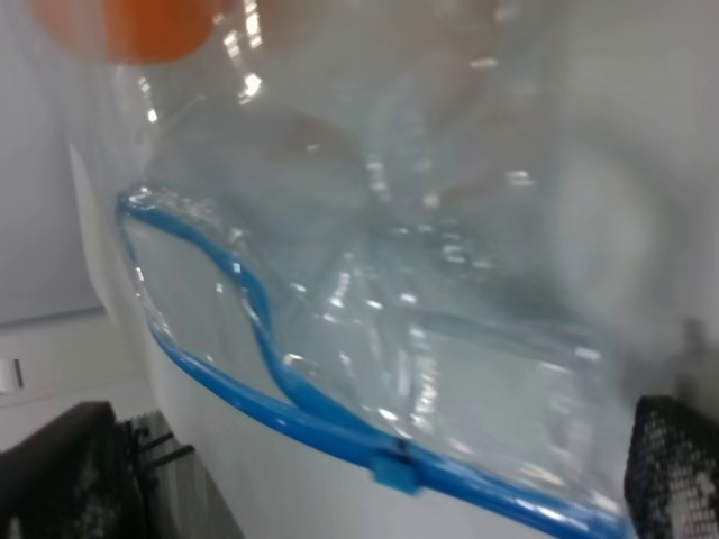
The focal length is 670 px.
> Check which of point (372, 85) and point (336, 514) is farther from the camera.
point (336, 514)
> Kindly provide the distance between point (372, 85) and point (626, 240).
8.4 centimetres
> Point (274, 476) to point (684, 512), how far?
27.3 centimetres
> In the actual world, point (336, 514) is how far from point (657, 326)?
19.4 centimetres
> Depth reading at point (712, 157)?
11.6 centimetres
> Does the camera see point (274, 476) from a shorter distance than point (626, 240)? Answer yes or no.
no
